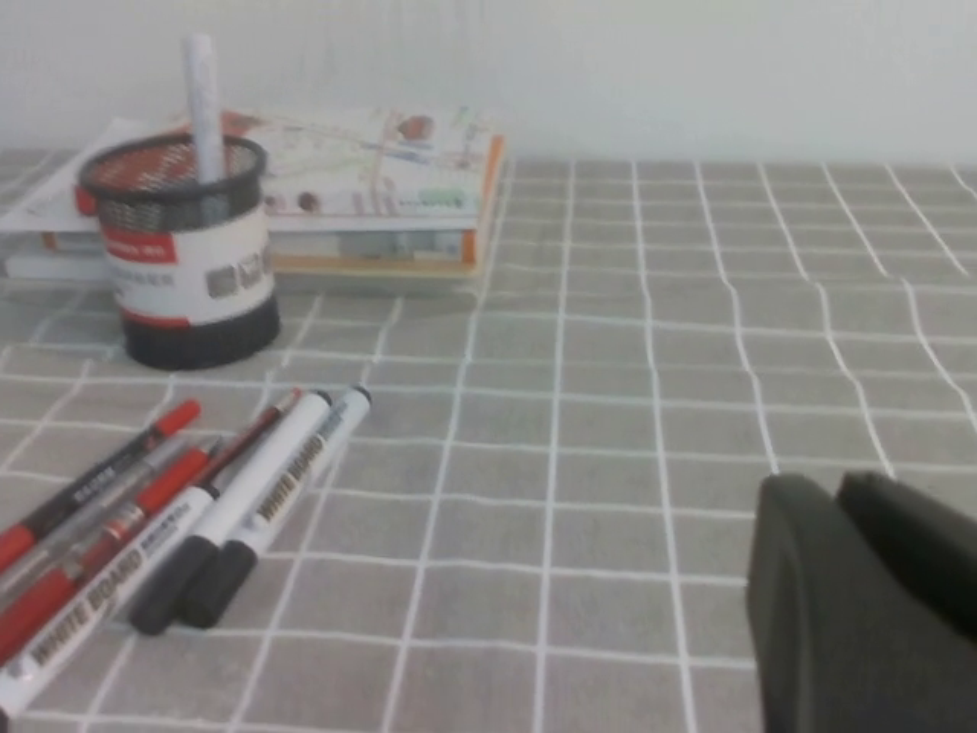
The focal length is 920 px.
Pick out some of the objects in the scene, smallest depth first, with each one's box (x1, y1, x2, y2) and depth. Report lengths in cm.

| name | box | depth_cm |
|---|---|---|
| whiteboard marker | [0, 486, 212, 733] | 31.5 |
| whiteboard marker | [180, 386, 371, 628] | 33.0 |
| whiteboard marker | [130, 392, 331, 635] | 33.1 |
| red pen | [0, 440, 218, 666] | 33.4 |
| red pen | [0, 400, 200, 573] | 37.2 |
| black mesh pen holder | [78, 134, 281, 371] | 46.4 |
| whiteboard marker | [182, 34, 226, 185] | 47.3 |
| book | [0, 107, 505, 276] | 55.4 |

